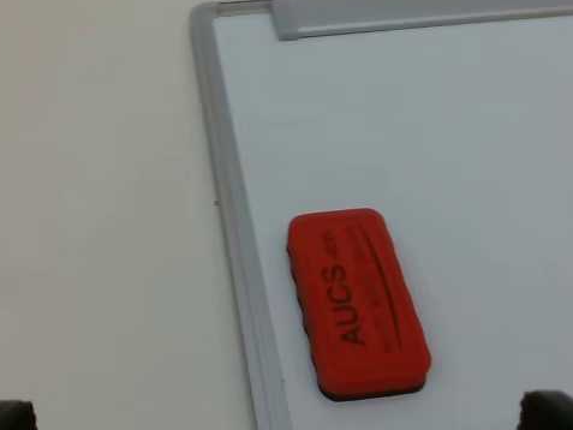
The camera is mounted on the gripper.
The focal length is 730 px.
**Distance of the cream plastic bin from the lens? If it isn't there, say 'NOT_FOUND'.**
NOT_FOUND

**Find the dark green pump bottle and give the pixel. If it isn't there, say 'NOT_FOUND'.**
NOT_FOUND

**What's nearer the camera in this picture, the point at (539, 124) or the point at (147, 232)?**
The point at (147, 232).

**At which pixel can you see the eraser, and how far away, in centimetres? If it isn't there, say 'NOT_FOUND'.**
(358, 305), 39.9cm

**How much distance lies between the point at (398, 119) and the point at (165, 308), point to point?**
22.1cm.

